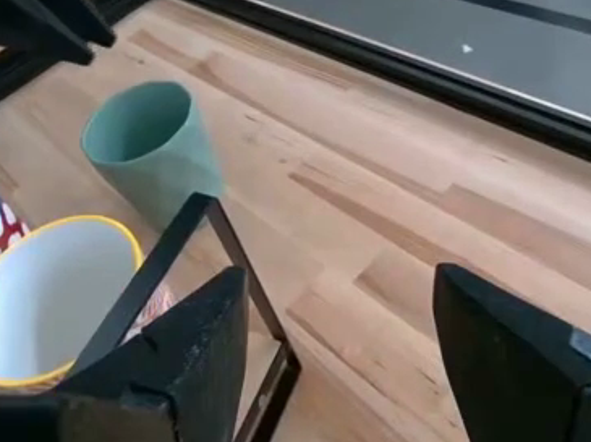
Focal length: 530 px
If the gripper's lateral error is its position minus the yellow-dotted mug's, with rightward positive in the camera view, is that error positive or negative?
positive
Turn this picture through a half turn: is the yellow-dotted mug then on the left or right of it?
right
